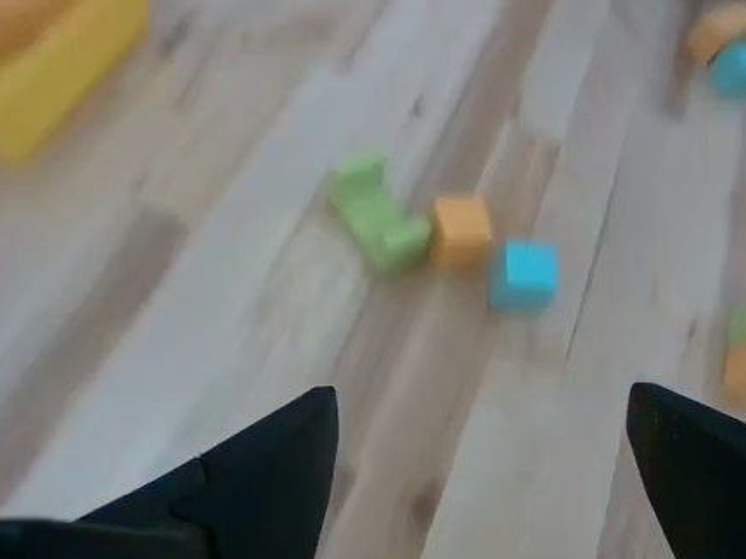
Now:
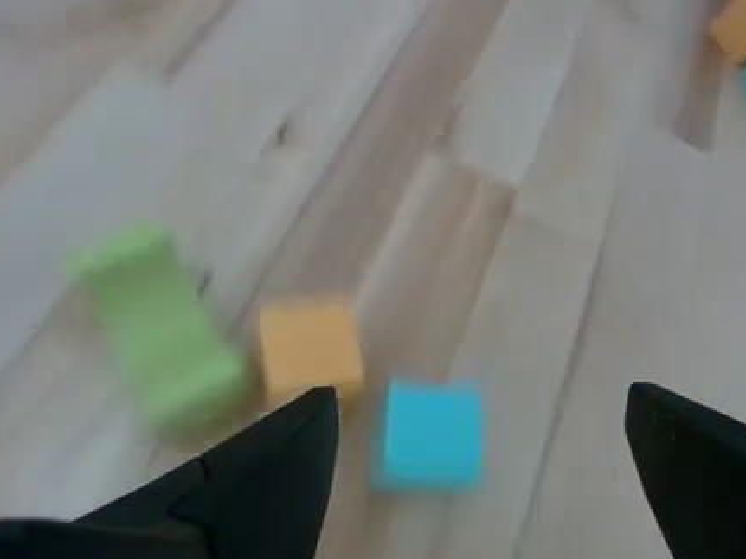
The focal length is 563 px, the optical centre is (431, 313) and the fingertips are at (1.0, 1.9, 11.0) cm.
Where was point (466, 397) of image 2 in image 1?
[547, 248]
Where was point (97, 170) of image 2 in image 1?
[317, 123]
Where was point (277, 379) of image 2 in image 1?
[450, 234]
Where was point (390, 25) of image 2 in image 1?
[474, 34]
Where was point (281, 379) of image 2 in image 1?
[452, 234]
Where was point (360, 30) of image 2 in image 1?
[456, 38]
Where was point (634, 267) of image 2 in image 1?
[635, 192]
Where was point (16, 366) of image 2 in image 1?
[294, 234]
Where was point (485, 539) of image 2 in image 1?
[553, 336]
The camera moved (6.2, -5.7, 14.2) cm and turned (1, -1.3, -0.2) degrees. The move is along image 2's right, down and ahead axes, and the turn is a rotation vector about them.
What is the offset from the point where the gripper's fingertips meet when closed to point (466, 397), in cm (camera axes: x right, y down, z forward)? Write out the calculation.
Match in image 1: (547, 248)
Lens distortion: small
With the camera's turn undone = (547, 248) rotated by (-1, 1.3, 0.2) degrees = (560, 258)
Parallax in y = 258 - 397 = -139 px
Pixels from centre = 258 - 313 = -55 px
Depth = (focal length * move down - pixels from centre * move ahead) / parallax = (563 * (-5.7) - (-55) * 14.2) / (-139) = (-3209.1 - (-781)) / (-139) = -2428.1 / (-139) = 17.5 cm
Right of the camera = (x - centre x) * depth / focal length = (466 - 431) * 17.5 / 563 = 1.1 cm
Down from the camera = (y - centre y) * depth / focal length = (397 - 313) * 17.5 / 563 = 2.6 cm
From the fingertips = (right, down, depth) - fingertips = (1.1, 2.6, 17.5) - (1.0, 1.9, 11.0) = (0.1, 0.7, 6.5) cm
Between the fingers? no
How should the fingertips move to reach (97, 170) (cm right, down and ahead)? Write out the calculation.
Match in image 1: (317, 123)
Lens distortion: small
With the camera's turn undone = (317, 123) rotated by (-1, 1.3, 0.2) degrees = (331, 134)
Parallax in x = 331 - 97 = 234 px
Pixels from centre = 331 - 431 = -100 px
Depth = (focal length * move right - pixels from centre * move ahead) / parallax = (563 * 6.2 - (-100) * 14.2) / 234 = (3490.6 - (-1420)) / 234 = 4910.6 / 234 = 21.0 cm
Right of the camera: about -12.6 cm
Down from the camera: about -5.4 cm
From the fingertips = (right, down, depth) - fingertips = (-12.6, -5.4, 21.0) - (1.0, 1.9, 11.0) = (-13.6, -7.3, 10.0) cm
Between the fingers? no
